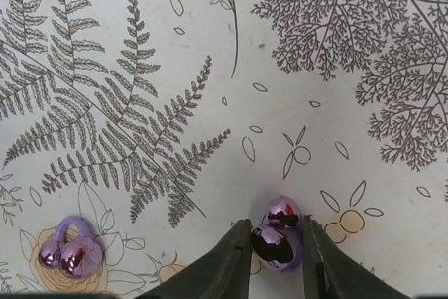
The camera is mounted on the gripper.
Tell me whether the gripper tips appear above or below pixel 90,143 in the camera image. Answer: The gripper tips appear below pixel 90,143 in the camera image.
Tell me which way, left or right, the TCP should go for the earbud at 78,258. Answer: Confirmed: left.
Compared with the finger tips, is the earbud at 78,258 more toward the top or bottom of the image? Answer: The earbud at 78,258 is closer to the bottom edge than the finger tips.
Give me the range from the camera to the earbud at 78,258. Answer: Roughly 16.3 cm from the viewpoint.
